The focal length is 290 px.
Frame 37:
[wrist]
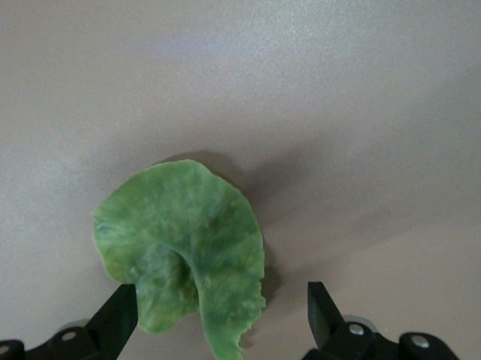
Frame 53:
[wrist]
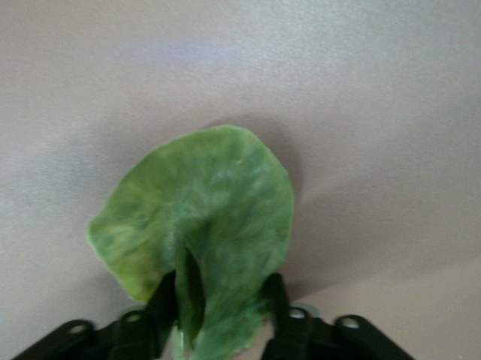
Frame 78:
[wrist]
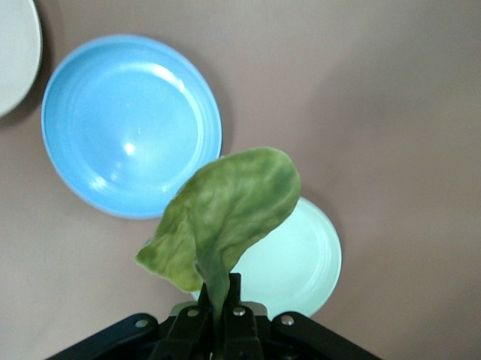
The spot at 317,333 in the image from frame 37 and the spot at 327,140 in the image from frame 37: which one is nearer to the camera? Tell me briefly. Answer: The spot at 317,333 in the image from frame 37 is nearer the lens.
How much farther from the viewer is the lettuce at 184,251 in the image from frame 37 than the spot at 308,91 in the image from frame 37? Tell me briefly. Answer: The gap is 0.027 meters.
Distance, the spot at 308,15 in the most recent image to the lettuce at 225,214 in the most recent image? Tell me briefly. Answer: Around 0.273 meters, point to point.
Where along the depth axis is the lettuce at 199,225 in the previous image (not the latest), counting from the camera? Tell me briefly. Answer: 0.121 meters from the camera.
